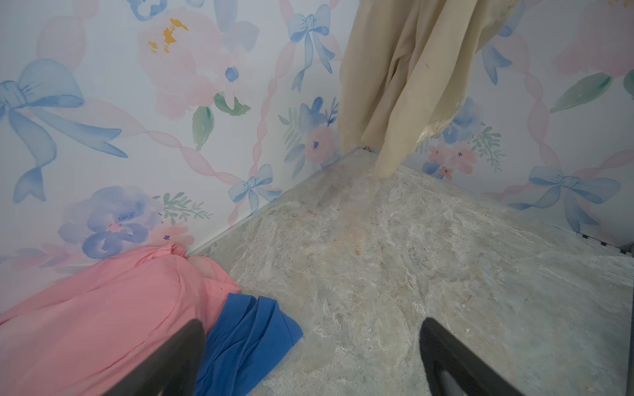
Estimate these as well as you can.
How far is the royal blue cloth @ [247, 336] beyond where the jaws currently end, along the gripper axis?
19.3 centimetres
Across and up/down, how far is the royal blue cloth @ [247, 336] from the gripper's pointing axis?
Left 11.3 centimetres, then down 28.9 centimetres
